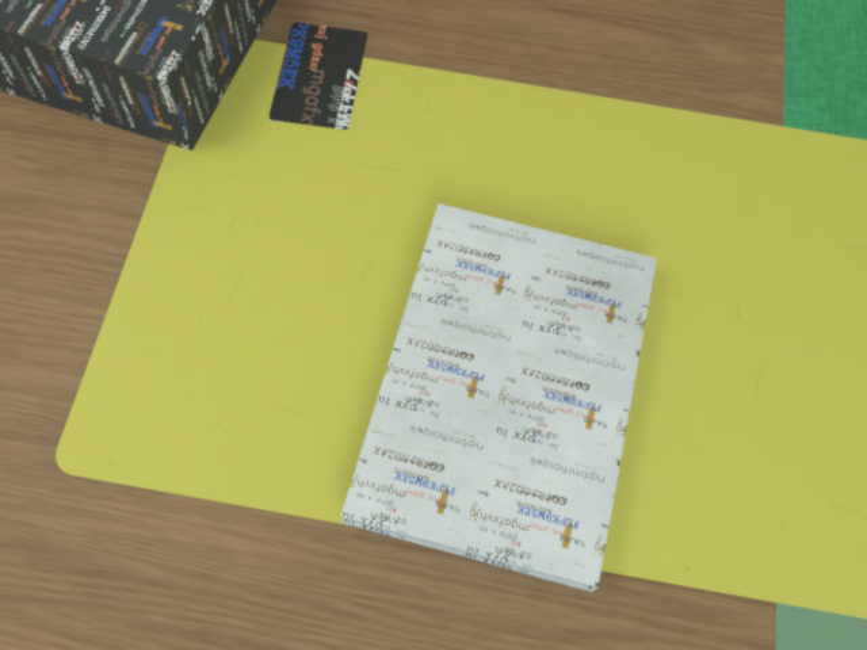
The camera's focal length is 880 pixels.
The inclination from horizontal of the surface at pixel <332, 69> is 0 deg.
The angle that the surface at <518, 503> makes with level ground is 0 deg.
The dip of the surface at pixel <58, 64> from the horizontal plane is 90 deg.
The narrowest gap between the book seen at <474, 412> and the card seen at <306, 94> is 9 cm.
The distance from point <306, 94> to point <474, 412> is 25 cm.
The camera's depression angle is 65 deg.
